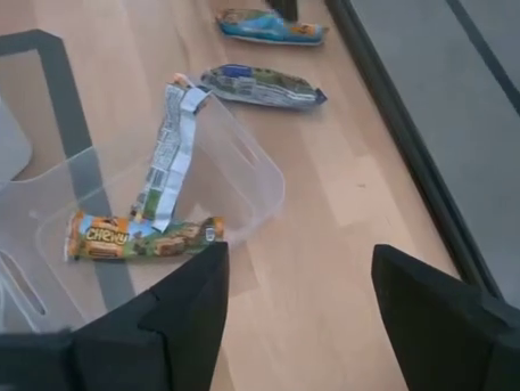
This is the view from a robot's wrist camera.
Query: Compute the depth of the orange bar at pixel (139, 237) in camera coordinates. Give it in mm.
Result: About 317 mm.
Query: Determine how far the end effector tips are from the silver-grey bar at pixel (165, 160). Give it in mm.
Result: About 225 mm.
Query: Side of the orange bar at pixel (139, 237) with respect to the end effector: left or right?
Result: Left.
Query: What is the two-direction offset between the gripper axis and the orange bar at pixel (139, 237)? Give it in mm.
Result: Left by 118 mm, down by 84 mm.
